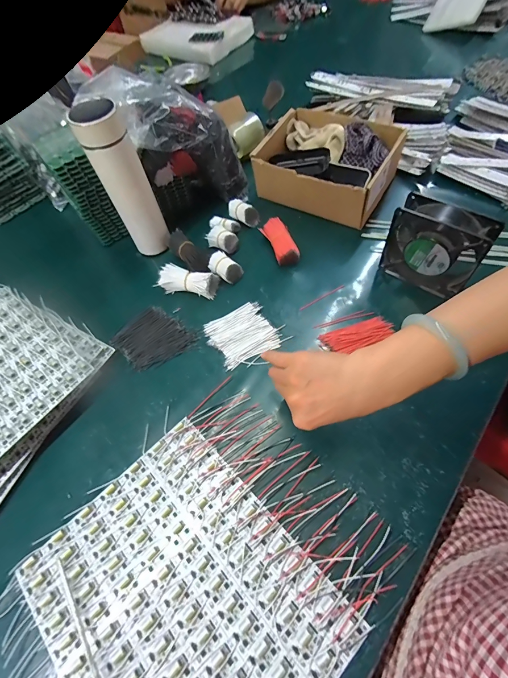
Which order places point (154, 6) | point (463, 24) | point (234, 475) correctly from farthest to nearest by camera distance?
point (154, 6) > point (463, 24) > point (234, 475)

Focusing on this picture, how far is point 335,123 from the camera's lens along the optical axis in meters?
0.576

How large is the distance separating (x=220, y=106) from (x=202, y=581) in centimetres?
91.1

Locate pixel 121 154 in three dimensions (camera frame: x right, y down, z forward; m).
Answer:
(-0.178, -0.247, 0.430)

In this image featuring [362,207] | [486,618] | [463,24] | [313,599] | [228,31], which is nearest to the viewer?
[486,618]

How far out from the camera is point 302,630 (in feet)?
1.007

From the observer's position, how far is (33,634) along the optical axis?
330 millimetres

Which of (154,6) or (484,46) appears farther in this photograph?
(154,6)

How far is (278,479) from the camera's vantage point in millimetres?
377

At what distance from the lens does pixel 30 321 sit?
46.9 centimetres

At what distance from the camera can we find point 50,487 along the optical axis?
15.56 inches

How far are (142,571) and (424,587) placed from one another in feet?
1.005

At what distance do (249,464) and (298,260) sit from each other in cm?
32.6

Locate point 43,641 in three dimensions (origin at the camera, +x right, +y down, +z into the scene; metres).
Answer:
(-0.214, 0.307, 0.324)

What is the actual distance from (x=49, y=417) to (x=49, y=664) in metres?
0.252

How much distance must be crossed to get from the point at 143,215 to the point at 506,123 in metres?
0.716

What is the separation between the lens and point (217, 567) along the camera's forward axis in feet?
1.112

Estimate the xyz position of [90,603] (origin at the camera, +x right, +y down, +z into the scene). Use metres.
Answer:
(-0.171, 0.276, 0.334)

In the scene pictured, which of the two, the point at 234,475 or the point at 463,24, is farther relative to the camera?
the point at 463,24

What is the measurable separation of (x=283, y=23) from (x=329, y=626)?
4.798 feet

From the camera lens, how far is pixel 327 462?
1.221ft

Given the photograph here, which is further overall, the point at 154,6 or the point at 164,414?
the point at 154,6

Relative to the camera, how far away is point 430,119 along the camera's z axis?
0.644m
